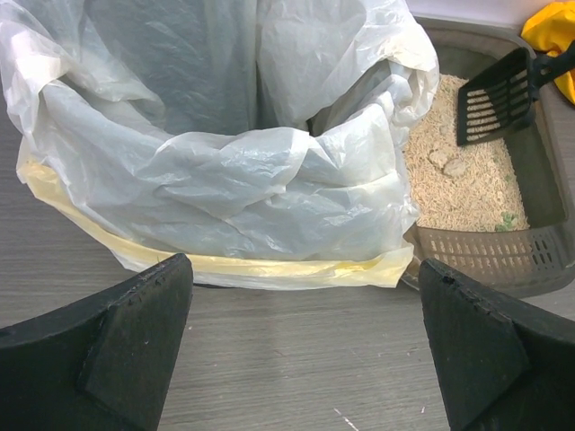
The spot at (54, 238) lies at roughly 41.3 cm from the camera.
The spot at (505, 323) lies at a distance from the spot at (174, 39) of about 32.8 cm.
The Euclidean distance from the spot at (559, 206) to the spot at (11, 389) measures 52.9 cm.
The camera depth at the spot at (505, 323) is 8.0 cm.
The depth of the spot at (559, 206) is 44.1 cm.
The camera depth at the spot at (174, 39) is 32.5 cm.
Comparing how far the spot at (11, 389) and the spot at (155, 33) are from the camera, the nearer is the spot at (11, 389).
